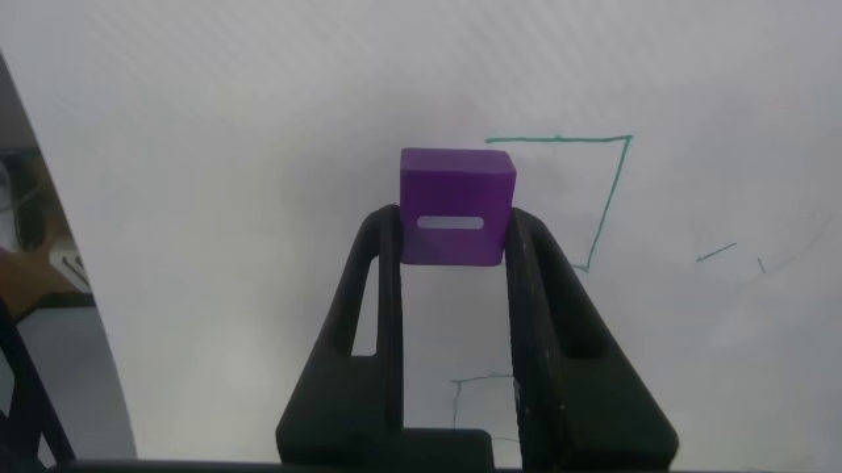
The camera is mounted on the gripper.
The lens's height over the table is 139 millimeters.
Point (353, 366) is 84 millimeters above the table.
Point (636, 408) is 92 millimeters above the table.
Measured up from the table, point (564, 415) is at 94 millimeters.
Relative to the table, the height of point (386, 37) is 0 millimeters.
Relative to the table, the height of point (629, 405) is 91 millimeters.
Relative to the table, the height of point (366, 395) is 90 millimeters.
